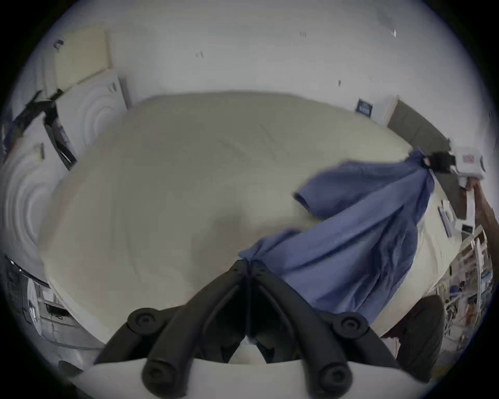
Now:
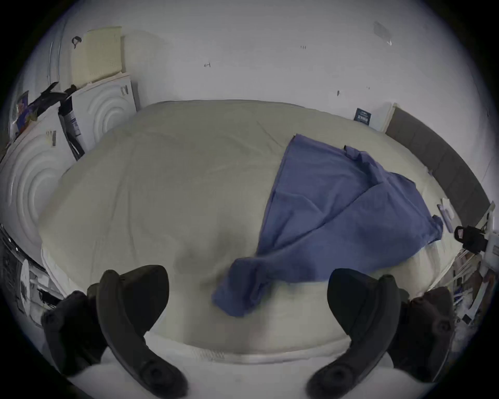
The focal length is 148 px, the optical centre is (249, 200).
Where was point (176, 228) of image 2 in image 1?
[180, 263]
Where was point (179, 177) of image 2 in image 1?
[176, 199]
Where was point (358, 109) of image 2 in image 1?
[359, 100]
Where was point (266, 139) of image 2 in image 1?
[267, 143]
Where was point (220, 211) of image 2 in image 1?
[225, 241]
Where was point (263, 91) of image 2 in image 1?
[260, 82]
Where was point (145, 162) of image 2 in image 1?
[137, 177]
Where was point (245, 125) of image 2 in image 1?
[244, 126]
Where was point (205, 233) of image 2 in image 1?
[212, 267]
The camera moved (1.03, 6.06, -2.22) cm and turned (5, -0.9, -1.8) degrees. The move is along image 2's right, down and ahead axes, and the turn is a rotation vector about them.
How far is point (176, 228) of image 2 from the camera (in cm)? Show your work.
In image 1: (180, 263)
Lens distortion: too large to triangulate
Estimated depth ≈ 19.8 cm
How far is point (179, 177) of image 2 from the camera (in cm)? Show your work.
In image 1: (176, 199)
Lens distortion: too large to triangulate
Estimated depth ≈ 26.9 cm
